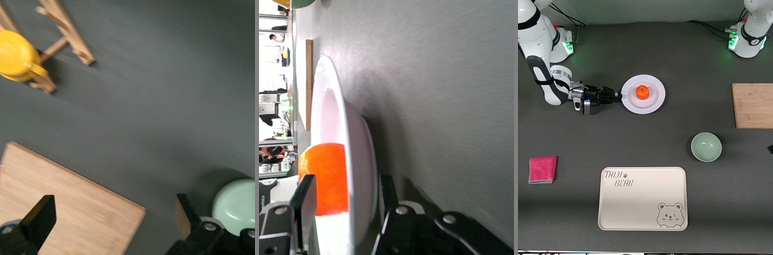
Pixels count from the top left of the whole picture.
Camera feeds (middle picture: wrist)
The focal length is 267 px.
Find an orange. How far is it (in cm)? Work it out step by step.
Pixel: (326, 177)
Opposite edges: (320, 144), (325, 215)
Size in pixels = √((325 − 320)² + (215 − 144)²) = 71 px
Physical size ≈ 5.5 cm
Distance from the camera = focal length × physical size ÷ size in pixels = 267 × 5.5 ÷ 71 = 20.7 cm
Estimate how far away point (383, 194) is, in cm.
13.6
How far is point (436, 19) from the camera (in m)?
0.13
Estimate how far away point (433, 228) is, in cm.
11.0
